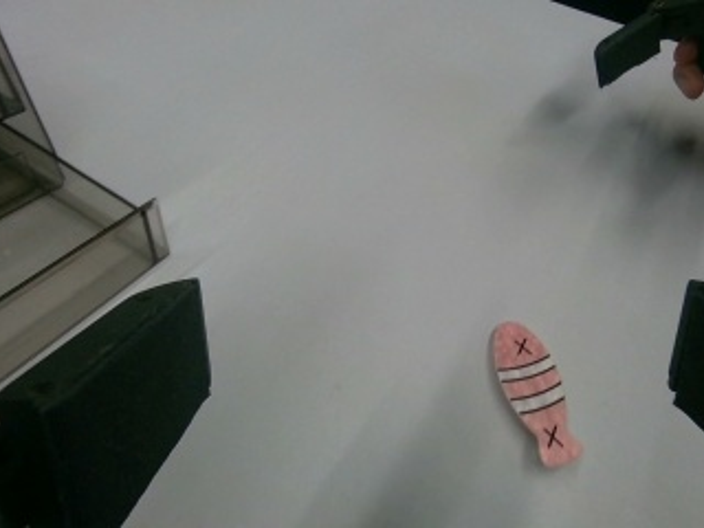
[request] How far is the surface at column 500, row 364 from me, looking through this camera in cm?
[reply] Approx. 17.4 cm.
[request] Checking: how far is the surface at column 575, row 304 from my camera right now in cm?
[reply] Approx. 20.1 cm.
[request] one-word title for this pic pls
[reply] Gripper
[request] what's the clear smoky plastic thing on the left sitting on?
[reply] It's sitting on a plain white or light grey surface.
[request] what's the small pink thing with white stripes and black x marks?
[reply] It's a flat, fish-shaped piece, probably a toy or decoration.
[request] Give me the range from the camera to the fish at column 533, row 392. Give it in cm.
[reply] Approx. 16.5 cm.
